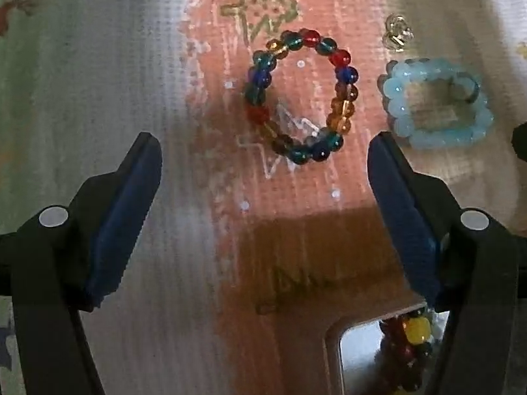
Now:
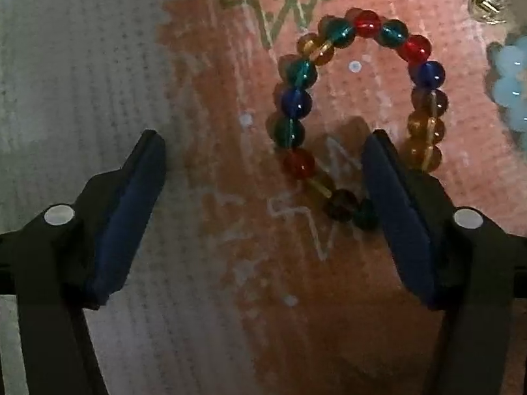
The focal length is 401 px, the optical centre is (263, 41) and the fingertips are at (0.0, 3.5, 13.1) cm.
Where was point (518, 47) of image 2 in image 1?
[410, 66]
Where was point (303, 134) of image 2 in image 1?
[265, 98]
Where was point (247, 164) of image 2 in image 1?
[226, 110]
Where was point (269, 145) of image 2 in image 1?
[242, 101]
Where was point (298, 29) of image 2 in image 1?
[268, 36]
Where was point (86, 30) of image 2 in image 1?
[131, 14]
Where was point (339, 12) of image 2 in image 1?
[295, 29]
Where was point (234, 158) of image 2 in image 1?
[219, 106]
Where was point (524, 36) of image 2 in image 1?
[417, 62]
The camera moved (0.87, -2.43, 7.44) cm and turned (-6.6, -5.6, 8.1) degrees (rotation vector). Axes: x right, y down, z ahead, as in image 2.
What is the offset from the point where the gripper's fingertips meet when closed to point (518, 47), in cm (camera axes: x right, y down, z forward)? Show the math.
In image 1: (410, 66)
Lens distortion: too large to triangulate
Depth by eye ~ 13.2 cm
Right of the camera ~ 9.8 cm
Down from the camera ~ 0.2 cm
From the fingertips = (right, down, depth) - fingertips = (9.8, 0.2, 13.2) - (0.0, 3.5, 13.1) = (9.8, -3.3, 0.1) cm
Would closing now pinch that exact spot? no
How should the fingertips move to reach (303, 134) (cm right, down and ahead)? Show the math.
In image 1: (265, 98)
Lens distortion: small
With the camera's turn undone = (265, 98) rotated by (6.6, 5.6, -8.1) degrees = (309, 48)
Parallax in y = 48 - 134 = -86 px
Pixels from centre = 48 - 41 = 7 px
Depth = (focal length * move down - pixels from centre * move ahead) / parallax = (401 * (-2.43) - 7 * 7.44) / (-86) = (-974.43 - 52.08) / (-86) = -1026.51 / (-86) = 11.9 cm
Right of the camera = (x - centre x) * depth / focal length = (303 - 263) * 11.9 / 401 = 1.2 cm
Down from the camera = (y - centre y) * depth / focal length = (134 - 41) * 11.9 / 401 = 2.8 cm
From the fingertips = (right, down, depth) - fingertips = (1.2, 2.8, 11.9) - (0.0, 3.5, 13.1) = (1.2, -0.7, -1.2) cm
Would closing now pinch that exact spot? yes
